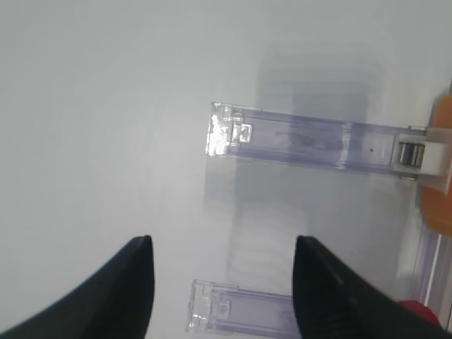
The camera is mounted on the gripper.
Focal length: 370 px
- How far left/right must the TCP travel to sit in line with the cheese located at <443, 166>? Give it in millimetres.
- Around 134 mm to the right.
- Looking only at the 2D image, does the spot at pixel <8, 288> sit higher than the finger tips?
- No.
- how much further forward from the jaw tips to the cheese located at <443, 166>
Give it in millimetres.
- It's 105 mm.
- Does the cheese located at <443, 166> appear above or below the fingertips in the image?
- In the image, the cheese located at <443, 166> is above the fingertips.
